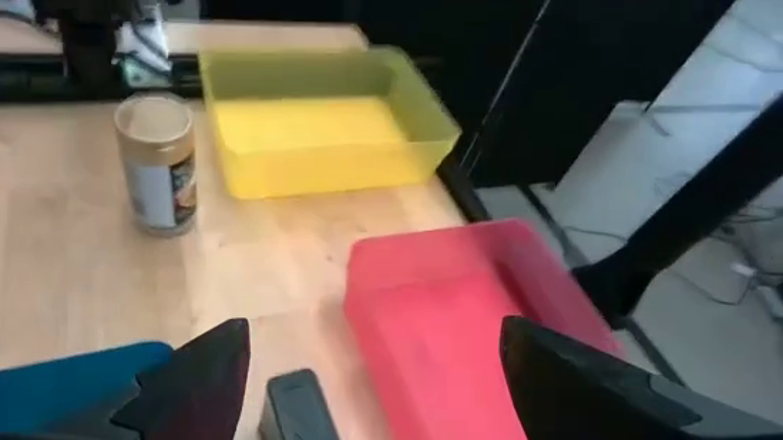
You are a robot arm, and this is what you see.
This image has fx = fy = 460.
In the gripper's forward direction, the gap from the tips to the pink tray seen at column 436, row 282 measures 31.6 cm.
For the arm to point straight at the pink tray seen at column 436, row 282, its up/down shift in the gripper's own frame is 12.6 cm down.
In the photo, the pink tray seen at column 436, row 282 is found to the right of the gripper.
